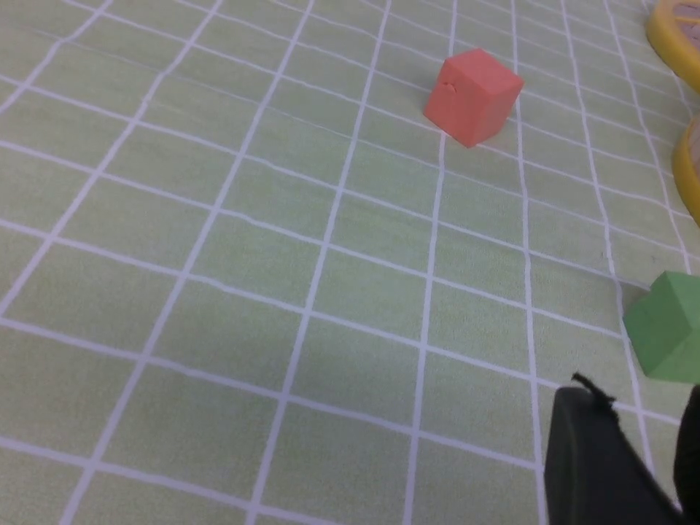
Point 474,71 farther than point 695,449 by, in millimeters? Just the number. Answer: 244
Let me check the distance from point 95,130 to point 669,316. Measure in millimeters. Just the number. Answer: 258
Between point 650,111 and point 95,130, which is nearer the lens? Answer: point 95,130
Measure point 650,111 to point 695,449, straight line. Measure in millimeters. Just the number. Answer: 417
